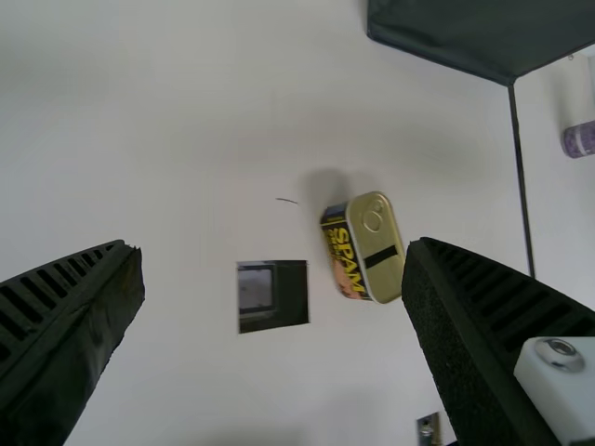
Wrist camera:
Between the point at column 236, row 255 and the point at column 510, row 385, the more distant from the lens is the point at column 236, row 255.
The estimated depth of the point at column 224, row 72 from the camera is 325 mm.
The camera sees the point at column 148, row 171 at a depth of 284 mm.
